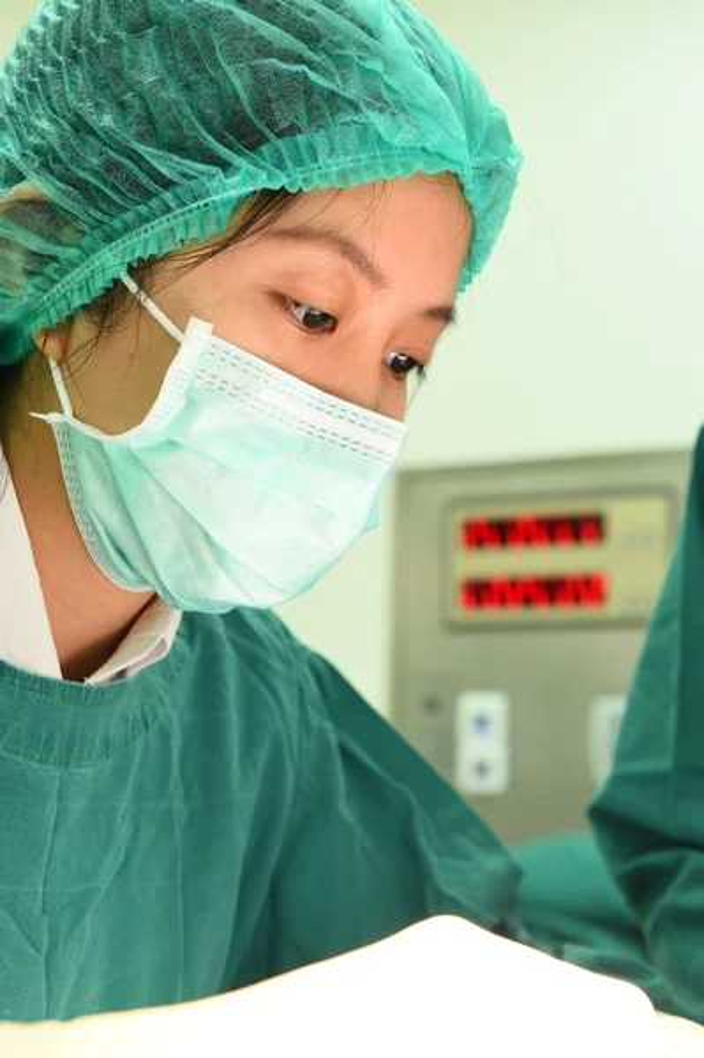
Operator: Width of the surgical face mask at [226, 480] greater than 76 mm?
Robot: yes
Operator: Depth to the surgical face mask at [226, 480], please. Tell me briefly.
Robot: Somewhere near 794 mm.
